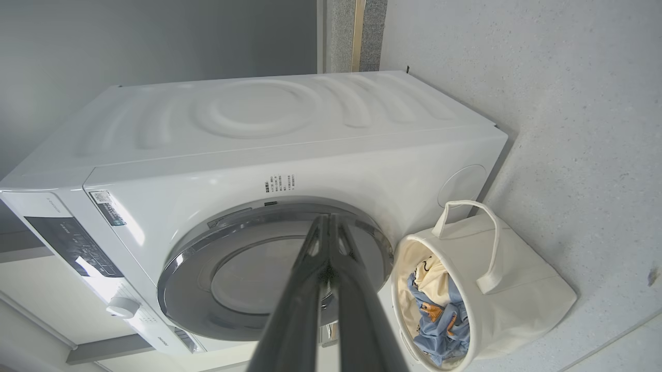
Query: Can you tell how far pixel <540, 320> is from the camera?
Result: Approximately 435 millimeters
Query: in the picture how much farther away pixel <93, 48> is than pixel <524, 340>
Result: Approximately 545 millimeters
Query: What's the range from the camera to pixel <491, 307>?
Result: Approximately 403 millimeters
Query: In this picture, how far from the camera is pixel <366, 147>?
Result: Approximately 440 millimeters
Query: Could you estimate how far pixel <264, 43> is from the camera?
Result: Approximately 1177 millimeters
